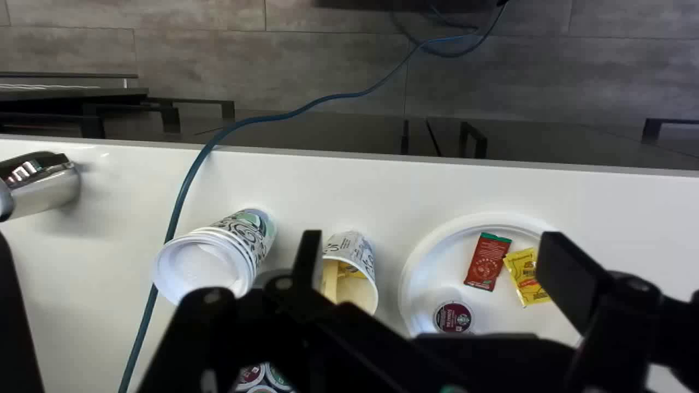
The depth of the surface at x=364, y=305 is 42 cm.
From the viewpoint of this photo, the surface at x=522, y=320 is 50 cm away.
The camera is separated from the surface at x=492, y=230 by 47 cm.
When the surface at x=660, y=59 and the surface at x=668, y=215 are compared by camera distance, the farther is the surface at x=660, y=59.
The surface at x=5, y=193 lies at a distance from the surface at x=364, y=305 of about 43 cm.
The 3D distance between the surface at x=492, y=230 and the surface at x=660, y=59 comes to 111 cm.
Measured from the camera, the surface at x=5, y=193 is 46 cm away.
